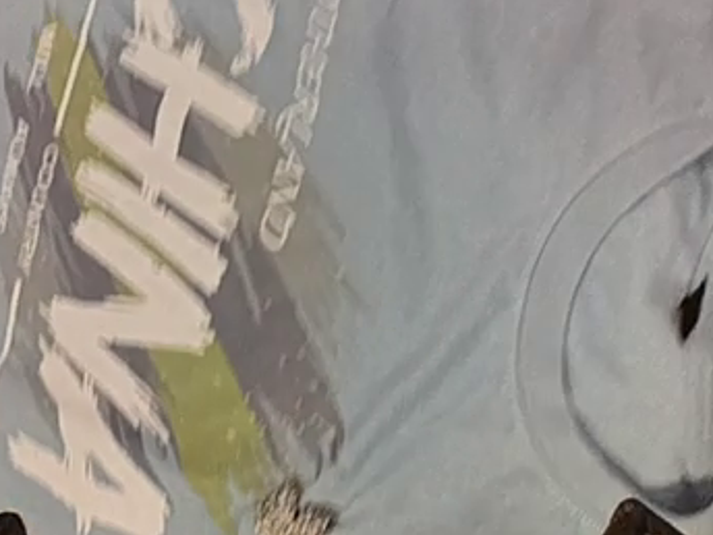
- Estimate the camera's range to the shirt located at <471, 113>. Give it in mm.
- Estimated at 294 mm.
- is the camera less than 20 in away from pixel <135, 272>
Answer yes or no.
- yes
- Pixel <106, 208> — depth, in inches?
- Roughly 14.2 in from the viewpoint.
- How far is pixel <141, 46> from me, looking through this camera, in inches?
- 14.3 in or so.
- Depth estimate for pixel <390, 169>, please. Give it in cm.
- Estimated at 30.6 cm.
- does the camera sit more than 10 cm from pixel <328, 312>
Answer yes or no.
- yes
